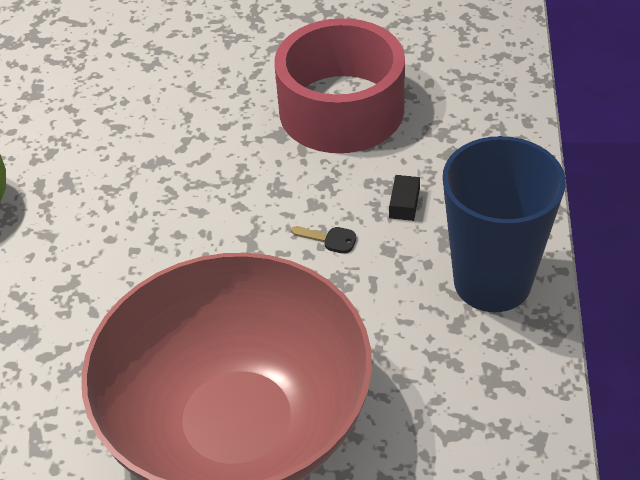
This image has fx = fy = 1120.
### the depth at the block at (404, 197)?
Approximately 0.746 metres.

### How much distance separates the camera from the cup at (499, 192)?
Approximately 0.690 metres.

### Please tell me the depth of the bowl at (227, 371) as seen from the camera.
Approximately 0.671 metres.

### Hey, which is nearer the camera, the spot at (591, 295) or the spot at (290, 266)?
The spot at (290, 266).

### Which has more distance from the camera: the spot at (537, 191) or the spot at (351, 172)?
The spot at (351, 172).

